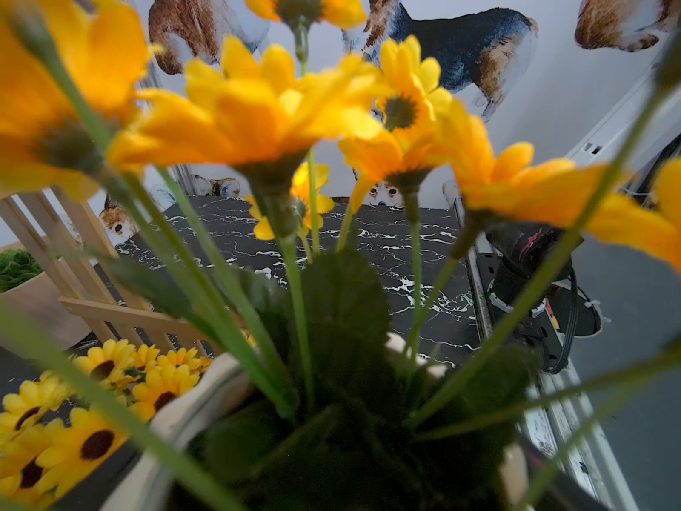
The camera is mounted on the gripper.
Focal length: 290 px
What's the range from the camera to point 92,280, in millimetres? 243 mm or so.
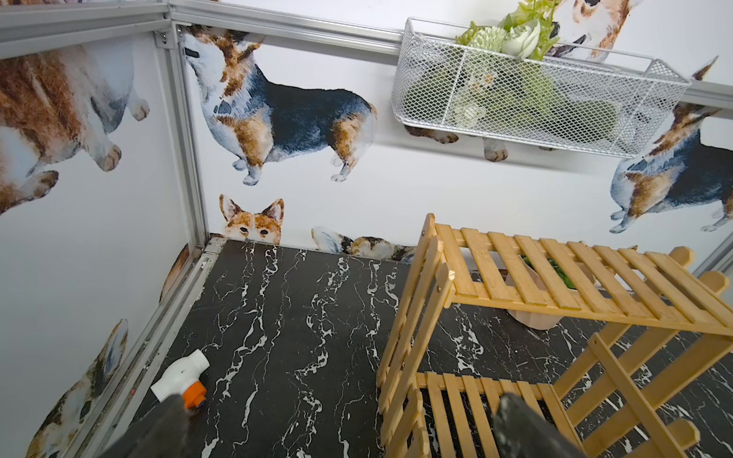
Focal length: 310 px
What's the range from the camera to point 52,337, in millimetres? 337 mm or so.
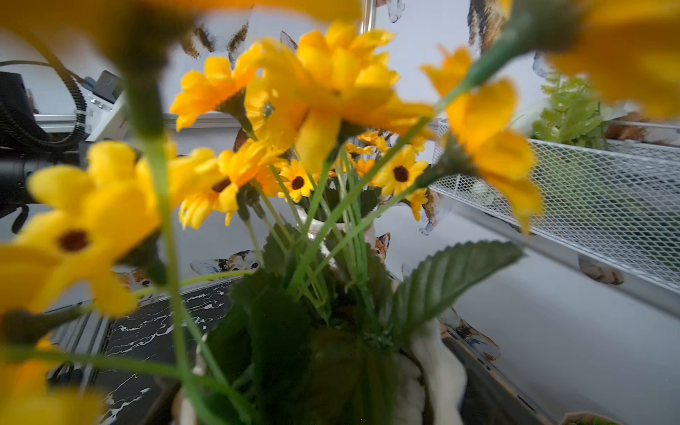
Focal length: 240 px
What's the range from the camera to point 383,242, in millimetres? 780 mm or so.
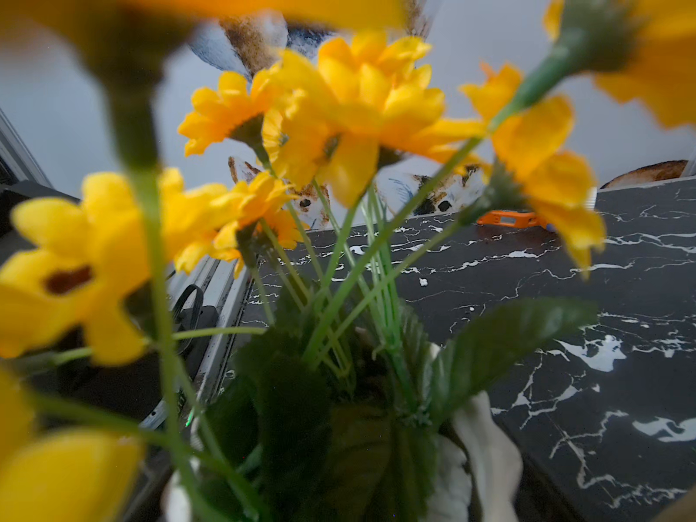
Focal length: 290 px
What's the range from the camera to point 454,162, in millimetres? 67 mm or so.
